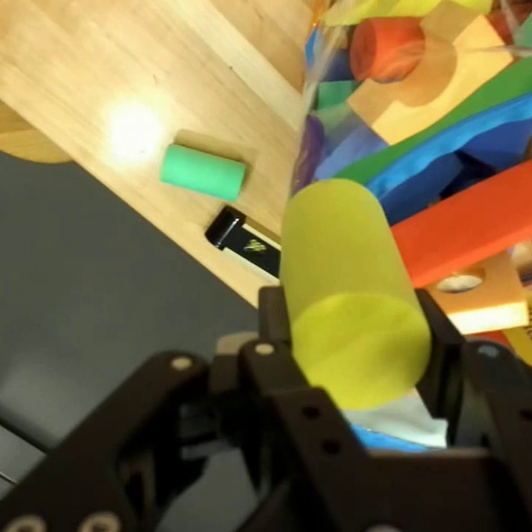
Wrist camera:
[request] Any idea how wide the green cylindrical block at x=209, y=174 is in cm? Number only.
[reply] 3.5
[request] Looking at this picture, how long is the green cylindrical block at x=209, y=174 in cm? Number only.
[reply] 7.3
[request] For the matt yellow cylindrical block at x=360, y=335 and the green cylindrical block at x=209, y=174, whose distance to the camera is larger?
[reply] green cylindrical block
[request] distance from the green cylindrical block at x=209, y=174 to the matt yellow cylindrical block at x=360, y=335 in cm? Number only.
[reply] 37.1
